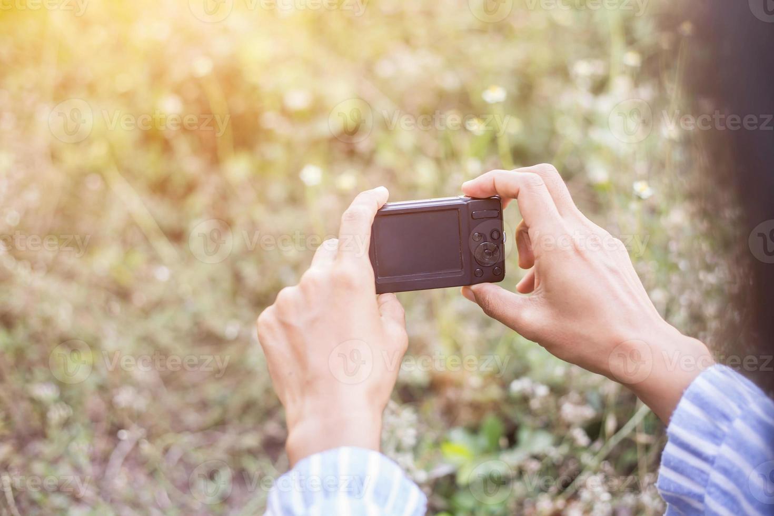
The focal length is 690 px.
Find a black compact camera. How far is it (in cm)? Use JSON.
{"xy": [438, 245], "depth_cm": 47.8}
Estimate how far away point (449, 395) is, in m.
0.652
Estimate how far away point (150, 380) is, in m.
0.700
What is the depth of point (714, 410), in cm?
38.3
